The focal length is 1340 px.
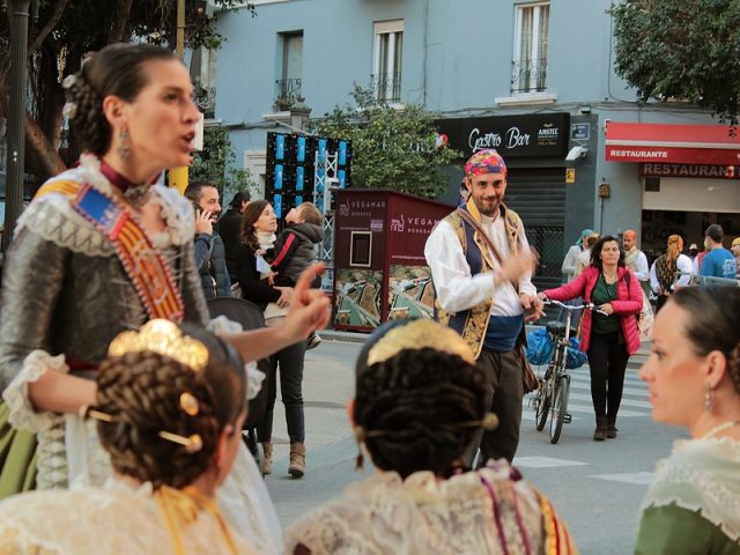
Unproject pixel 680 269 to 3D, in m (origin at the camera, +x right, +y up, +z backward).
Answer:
(4.47, 0.11, -19.28)

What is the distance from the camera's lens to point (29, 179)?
2125cm

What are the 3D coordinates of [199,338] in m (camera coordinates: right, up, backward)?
(-0.32, -0.11, -2.50)

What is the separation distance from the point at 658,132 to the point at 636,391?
1260 cm

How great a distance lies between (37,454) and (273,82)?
3063 cm

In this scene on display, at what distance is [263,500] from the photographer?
317 centimetres

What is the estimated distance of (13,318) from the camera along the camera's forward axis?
2.90 metres

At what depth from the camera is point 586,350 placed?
440 inches

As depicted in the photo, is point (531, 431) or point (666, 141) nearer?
point (531, 431)

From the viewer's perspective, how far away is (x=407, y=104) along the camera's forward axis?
28.9m

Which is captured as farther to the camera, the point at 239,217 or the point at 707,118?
the point at 707,118

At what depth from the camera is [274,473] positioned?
8.48m

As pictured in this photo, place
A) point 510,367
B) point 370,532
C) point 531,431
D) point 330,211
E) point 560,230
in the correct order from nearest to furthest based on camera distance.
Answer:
1. point 370,532
2. point 510,367
3. point 531,431
4. point 330,211
5. point 560,230

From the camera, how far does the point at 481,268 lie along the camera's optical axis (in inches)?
244

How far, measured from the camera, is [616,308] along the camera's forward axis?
35.8 ft

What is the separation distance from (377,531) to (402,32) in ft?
94.1

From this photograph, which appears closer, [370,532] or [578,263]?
[370,532]

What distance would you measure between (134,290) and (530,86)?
26056mm

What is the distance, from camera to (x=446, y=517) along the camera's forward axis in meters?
2.44

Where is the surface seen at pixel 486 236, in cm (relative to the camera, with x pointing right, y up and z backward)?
(54, 19, -623)

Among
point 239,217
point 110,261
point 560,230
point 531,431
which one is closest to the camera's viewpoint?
point 110,261

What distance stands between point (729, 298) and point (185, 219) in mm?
1287

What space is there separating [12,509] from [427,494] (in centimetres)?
72
